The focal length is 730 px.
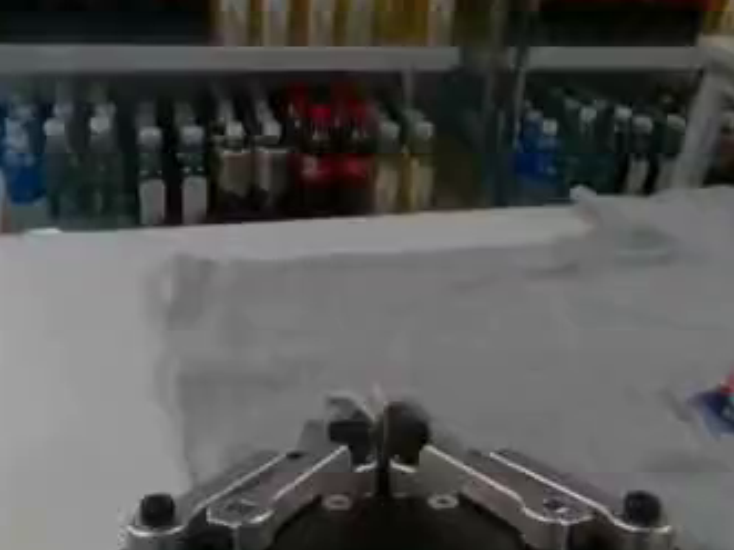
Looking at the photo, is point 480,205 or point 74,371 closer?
point 74,371

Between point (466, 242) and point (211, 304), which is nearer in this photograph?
point (211, 304)

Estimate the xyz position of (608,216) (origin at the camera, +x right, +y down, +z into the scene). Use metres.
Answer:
(0.194, -0.048, 0.599)

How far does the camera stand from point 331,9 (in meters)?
1.214

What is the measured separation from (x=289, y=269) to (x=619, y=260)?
0.241 m

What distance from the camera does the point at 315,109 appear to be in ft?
4.282

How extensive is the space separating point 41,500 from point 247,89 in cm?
121.1

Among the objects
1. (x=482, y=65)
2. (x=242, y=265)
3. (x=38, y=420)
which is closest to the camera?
(x=38, y=420)

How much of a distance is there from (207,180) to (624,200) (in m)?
0.852

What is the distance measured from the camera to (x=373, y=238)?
0.536 metres

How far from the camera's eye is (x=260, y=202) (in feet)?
4.363

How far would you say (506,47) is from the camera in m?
1.229

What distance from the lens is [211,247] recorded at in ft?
1.643

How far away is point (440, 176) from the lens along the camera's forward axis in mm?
1440

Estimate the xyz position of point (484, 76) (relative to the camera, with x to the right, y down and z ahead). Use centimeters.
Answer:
(20.1, -34.2, 125.8)

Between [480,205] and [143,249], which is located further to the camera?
[480,205]

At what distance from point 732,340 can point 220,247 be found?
33.5 centimetres

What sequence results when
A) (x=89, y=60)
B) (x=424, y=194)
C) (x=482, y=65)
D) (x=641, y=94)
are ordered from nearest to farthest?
1. (x=89, y=60)
2. (x=482, y=65)
3. (x=424, y=194)
4. (x=641, y=94)

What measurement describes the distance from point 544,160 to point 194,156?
0.685 meters

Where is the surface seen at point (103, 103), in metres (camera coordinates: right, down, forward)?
(-0.468, -0.304, 1.264)

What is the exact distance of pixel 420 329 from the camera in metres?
0.443

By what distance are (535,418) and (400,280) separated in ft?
0.460

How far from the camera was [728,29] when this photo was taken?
1.465 meters
